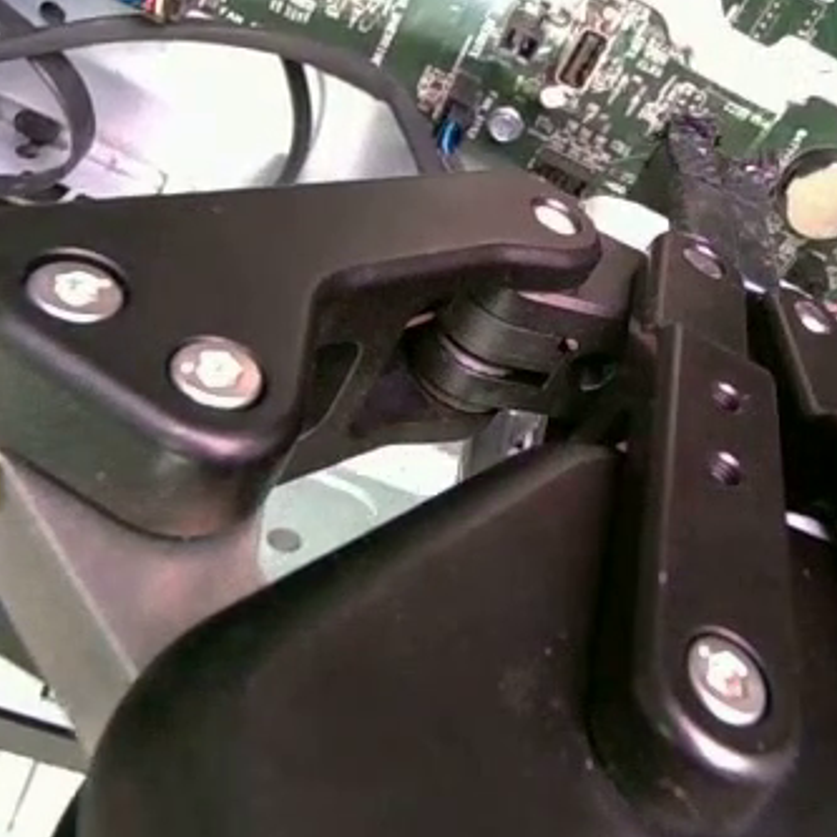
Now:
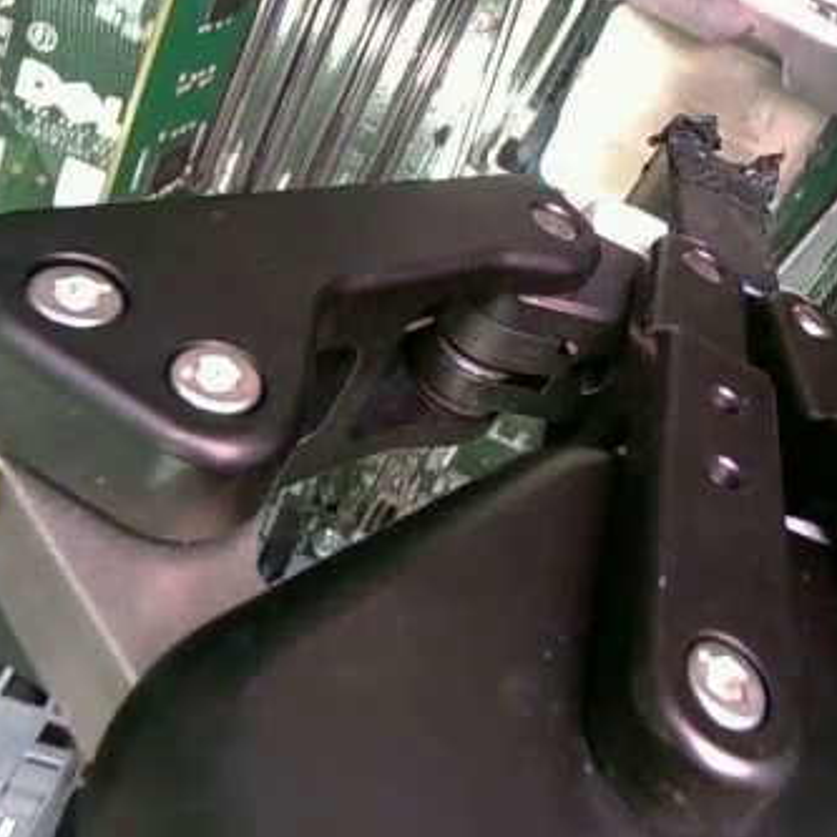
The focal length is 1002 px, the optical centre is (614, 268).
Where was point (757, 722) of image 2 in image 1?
on the gripper
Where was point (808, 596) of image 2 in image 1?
on the gripper
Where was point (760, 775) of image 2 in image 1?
on the gripper
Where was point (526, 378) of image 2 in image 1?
on the gripper
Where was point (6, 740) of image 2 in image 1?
hidden
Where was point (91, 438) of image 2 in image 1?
on the gripper
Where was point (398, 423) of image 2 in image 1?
on the gripper
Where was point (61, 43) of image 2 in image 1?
out of view
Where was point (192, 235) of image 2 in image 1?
on the gripper
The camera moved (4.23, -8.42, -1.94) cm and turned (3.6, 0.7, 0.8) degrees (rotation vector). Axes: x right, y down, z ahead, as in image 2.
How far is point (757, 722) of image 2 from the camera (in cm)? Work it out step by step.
Same point in image 1: it moves with the camera, so can't triangulate
Estimated depth: about 6.1 cm
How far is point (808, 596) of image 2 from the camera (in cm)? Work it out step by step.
Same point in image 1: it moves with the camera, so can't triangulate
Estimated depth: about 8.5 cm
